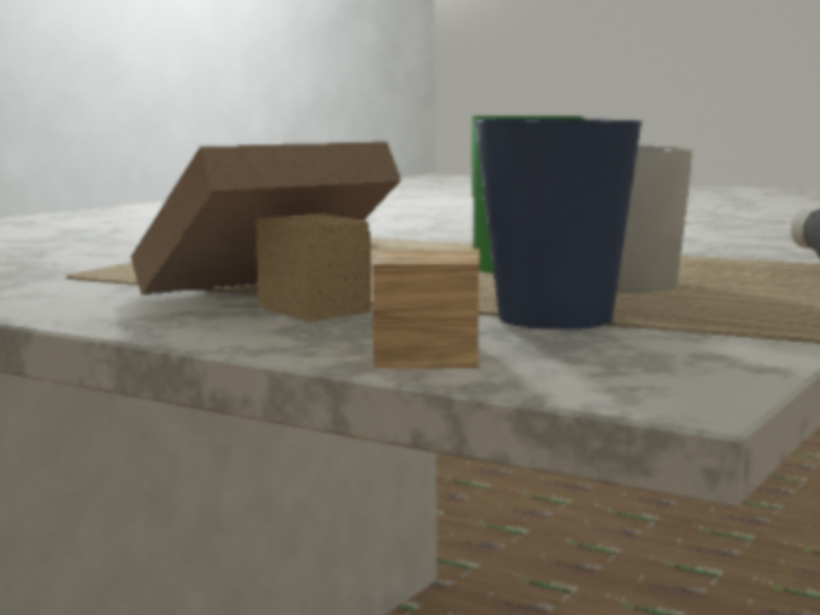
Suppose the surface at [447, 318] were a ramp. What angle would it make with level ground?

about 90°

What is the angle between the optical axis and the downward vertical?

about 80°

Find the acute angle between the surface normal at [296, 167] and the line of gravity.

about 56°

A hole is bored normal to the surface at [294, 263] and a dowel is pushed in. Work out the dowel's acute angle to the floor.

about 0°

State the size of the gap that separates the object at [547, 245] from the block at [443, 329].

about 4 cm

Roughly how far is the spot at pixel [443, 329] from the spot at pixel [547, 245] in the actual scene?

about 9 cm

